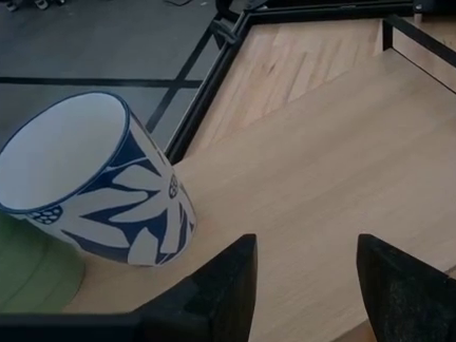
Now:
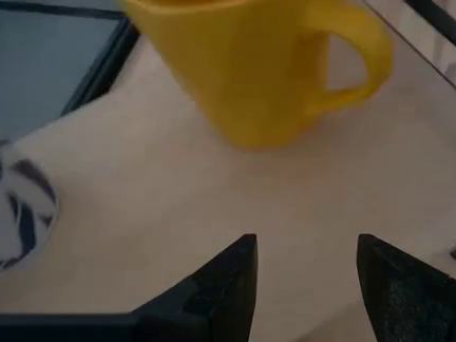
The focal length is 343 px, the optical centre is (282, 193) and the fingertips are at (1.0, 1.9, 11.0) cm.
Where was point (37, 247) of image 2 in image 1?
[185, 246]
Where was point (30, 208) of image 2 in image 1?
[186, 215]
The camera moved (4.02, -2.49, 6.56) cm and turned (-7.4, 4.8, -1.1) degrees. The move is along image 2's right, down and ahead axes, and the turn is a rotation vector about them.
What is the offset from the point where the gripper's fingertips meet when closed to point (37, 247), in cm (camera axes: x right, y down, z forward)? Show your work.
Match in image 1: (185, 246)
Lens distortion: small
With the camera's turn undone = (185, 246) rotated by (7.4, -4.8, 1.1) degrees = (154, 200)
Disparity in x = 154 − 37 = 117 px
Pixels from centre = 154 − 282 = -128 px
Depth = (focal length × move right − pixels from centre × move ahead) / disparity = (343 × 4.02 − (-128) × 6.56) / 117 = (1378.86 − (-839.68)) / 117 = 2218.54 / 117 = 19.0 cm
Right of the camera = (x − centre x) × depth / focal length = (37 − 282) × 19.0 / 343 = -13.6 cm
Down from the camera = (y − centre y) × depth / focal length = (247 − 193) × 19.0 / 343 = 3.0 cm
From the fingertips = (right, down, depth) − fingertips = (-13.6, 3.0, 19.0) − (1.0, 1.9, 11.0) = (-14.6, 1.1, 8.0) cm
Between the fingers? no
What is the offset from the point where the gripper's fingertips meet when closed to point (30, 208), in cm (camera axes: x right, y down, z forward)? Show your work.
Match in image 1: (186, 215)
Lens distortion: small
With the camera's turn undone = (186, 215) rotated by (7.4, -4.8, 1.1) degrees = (154, 168)
Disparity in x = 154 − 30 = 124 px
Pixels from centre = 154 − 282 = -128 px
Depth = (focal length × move right − pixels from centre × move ahead) / disparity = (343 × 4.02 − (-128) × 6.56) / 124 = (1378.86 − (-839.68)) / 124 = 2218.54 / 124 = 17.9 cm
Right of the camera = (x − centre x) × depth / focal length = (30 − 282) × 17.9 / 343 = -13.2 cm
Down from the camera = (y − centre y) × depth / focal length = (208 − 193) × 17.9 / 343 = 0.8 cm
From the fingertips = (right, down, depth) − fingertips = (-13.2, 0.8, 17.9) − (1.0, 1.9, 11.0) = (-14.2, -1.1, 6.9) cm
Between the fingers? no
